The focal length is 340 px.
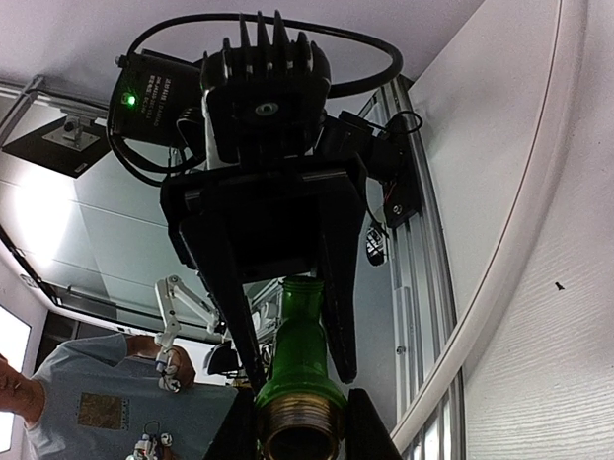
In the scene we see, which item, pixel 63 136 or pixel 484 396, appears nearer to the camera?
pixel 484 396

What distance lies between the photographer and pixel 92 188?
1.508 m

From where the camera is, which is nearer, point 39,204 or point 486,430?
point 486,430

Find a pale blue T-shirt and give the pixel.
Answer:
[63, 409]

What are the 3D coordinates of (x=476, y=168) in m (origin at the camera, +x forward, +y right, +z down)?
(0.376, 0.206, -0.075)

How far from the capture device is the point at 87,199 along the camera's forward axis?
1603 mm

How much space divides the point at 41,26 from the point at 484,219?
0.818 metres

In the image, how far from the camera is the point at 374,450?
6.2cm

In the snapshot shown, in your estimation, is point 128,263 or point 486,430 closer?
point 486,430

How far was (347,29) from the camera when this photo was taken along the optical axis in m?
0.499

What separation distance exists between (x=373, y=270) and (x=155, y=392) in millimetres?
753

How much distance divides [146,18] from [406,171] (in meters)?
0.512

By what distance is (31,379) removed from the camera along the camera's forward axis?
681mm

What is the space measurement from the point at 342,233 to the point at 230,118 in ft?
0.230

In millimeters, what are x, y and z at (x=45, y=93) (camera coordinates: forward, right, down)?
(558, -578, -305)

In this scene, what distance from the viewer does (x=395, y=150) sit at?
488 mm

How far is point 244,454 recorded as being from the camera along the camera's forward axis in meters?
0.060

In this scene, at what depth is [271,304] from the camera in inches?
35.45
